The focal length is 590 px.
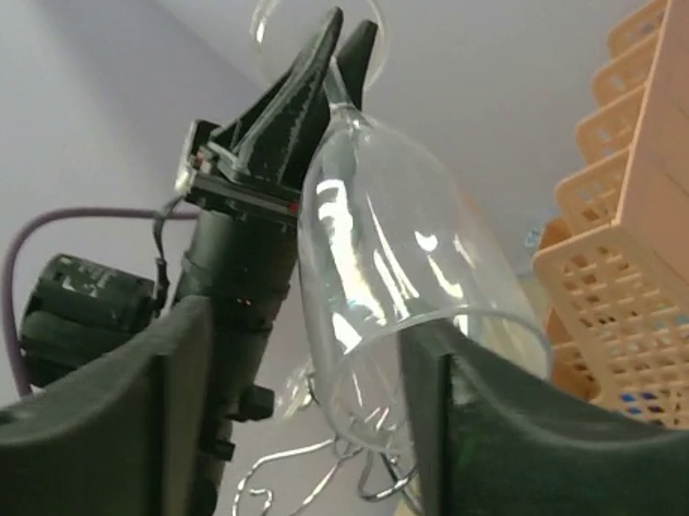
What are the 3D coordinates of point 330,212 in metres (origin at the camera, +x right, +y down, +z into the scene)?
(-0.004, -0.013, 0.170)

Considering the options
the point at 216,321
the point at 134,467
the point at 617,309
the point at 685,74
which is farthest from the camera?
the point at 685,74

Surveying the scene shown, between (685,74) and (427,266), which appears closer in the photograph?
(427,266)

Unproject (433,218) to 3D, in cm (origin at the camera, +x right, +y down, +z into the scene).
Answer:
(2.3, -1.1, 15.8)

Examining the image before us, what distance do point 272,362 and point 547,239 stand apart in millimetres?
434

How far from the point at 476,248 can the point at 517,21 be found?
0.61 m

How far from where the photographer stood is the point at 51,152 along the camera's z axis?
0.81 metres

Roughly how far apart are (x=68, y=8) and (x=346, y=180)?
2.840 feet

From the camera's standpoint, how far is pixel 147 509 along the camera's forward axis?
0.09 m

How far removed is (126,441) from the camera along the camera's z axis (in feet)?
0.27

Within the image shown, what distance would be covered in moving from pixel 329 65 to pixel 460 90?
58.2cm

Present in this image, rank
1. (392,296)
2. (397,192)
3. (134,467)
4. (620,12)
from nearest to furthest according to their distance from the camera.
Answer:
(134,467)
(392,296)
(397,192)
(620,12)

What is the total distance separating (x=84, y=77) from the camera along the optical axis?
0.84 meters

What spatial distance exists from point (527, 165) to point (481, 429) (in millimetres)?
814

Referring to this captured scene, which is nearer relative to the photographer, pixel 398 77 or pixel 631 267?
pixel 631 267

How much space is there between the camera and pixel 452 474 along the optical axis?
0.326ft

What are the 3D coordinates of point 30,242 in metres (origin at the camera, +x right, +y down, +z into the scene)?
(-0.426, -0.021, 0.771)

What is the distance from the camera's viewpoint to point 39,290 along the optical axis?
0.29 metres

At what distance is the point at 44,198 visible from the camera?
79.1 cm

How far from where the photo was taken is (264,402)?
0.33m

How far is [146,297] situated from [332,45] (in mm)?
157

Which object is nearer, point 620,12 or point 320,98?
point 320,98

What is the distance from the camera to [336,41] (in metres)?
0.25
